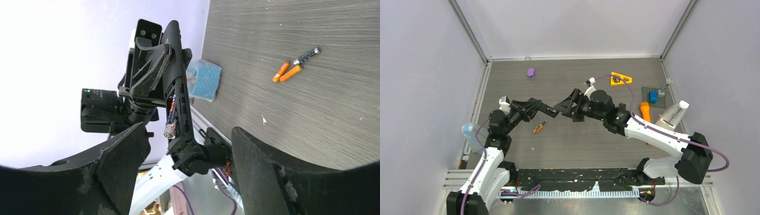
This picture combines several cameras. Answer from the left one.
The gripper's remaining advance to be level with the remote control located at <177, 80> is 50 millimetres.
